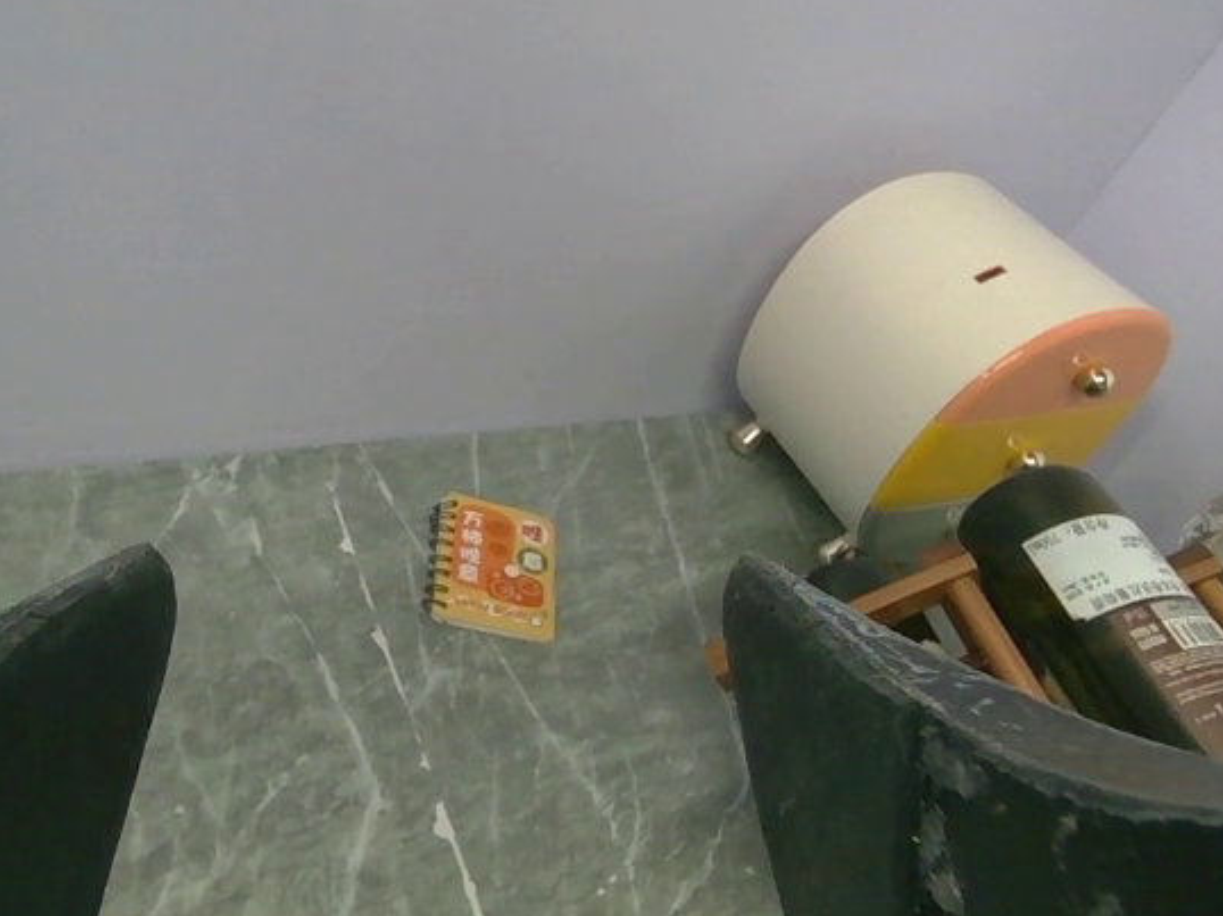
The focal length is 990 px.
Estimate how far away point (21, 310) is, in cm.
54.2
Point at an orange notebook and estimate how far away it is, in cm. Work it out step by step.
Location: (496, 544)
Edge pixels: (430, 564), (555, 571)
Apparent size = √((555 − 430)² + (571 − 564)²) = 125 px
True size ≈ 8.5 cm
Distance = focal length × true size ÷ apparent size = 990 × 8.5 ÷ 125 = 67.3 cm
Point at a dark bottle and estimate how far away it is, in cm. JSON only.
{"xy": [1105, 617], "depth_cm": 41.2}
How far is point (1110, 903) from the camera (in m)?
0.058
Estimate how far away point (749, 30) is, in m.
0.579
